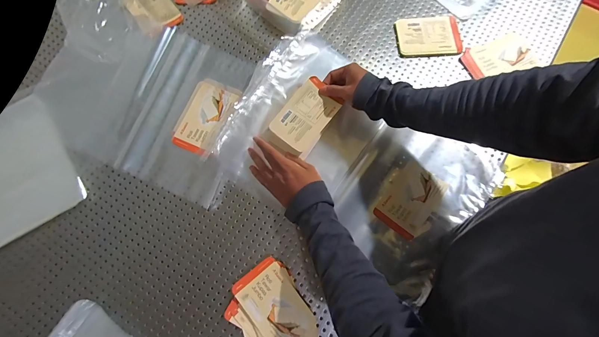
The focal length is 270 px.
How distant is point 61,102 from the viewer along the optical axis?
1.671 ft

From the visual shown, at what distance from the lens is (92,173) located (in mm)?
497

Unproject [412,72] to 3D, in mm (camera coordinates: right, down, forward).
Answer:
(238, -201, 560)

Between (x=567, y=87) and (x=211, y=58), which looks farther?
(x=211, y=58)

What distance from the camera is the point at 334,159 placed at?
19.91 inches

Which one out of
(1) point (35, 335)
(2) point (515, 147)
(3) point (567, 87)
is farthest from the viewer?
(1) point (35, 335)

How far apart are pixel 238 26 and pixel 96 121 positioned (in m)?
0.34

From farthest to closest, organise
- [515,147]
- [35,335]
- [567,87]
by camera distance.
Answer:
[35,335] > [515,147] > [567,87]

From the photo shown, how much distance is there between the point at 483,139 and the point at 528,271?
19.4 cm

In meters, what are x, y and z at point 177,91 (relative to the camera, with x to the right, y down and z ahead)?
(-0.245, -0.155, 0.537)

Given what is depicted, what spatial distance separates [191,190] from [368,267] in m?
0.34

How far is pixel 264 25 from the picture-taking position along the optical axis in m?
0.58

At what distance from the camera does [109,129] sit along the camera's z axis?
51.3cm

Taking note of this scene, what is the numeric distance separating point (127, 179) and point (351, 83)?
0.45m

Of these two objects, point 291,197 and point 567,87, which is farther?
point 291,197

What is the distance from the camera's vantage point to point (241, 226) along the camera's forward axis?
1.609ft

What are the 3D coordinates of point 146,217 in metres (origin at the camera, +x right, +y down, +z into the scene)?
(-0.282, 0.090, 0.491)

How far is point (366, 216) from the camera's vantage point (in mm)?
489

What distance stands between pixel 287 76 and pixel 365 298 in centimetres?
41.0

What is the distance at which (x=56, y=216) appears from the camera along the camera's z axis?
48.3cm

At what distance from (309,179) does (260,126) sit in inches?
5.88

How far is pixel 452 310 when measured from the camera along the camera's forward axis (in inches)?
11.19
